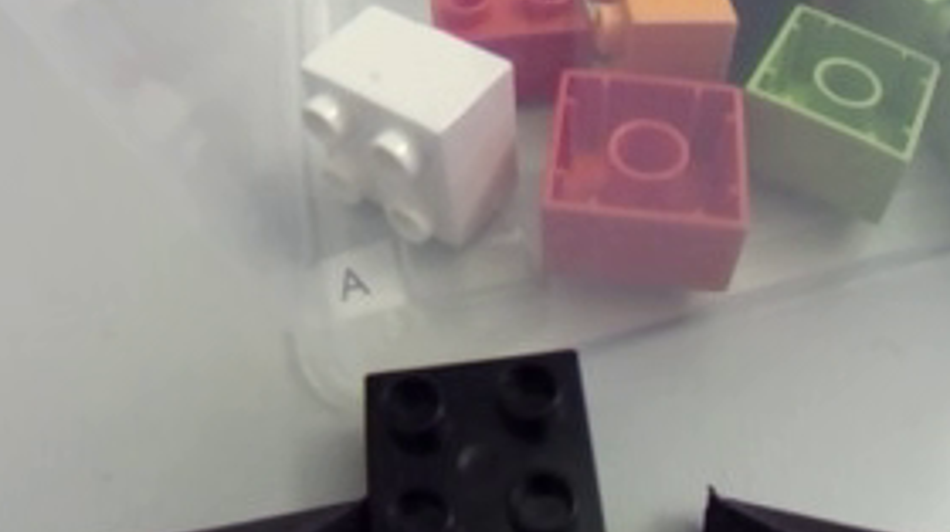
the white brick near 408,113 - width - 3.9 centimeters
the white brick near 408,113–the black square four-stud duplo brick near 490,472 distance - 5.5 centimeters
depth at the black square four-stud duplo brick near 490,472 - 10.3 centimeters
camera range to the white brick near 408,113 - 11.3 centimeters
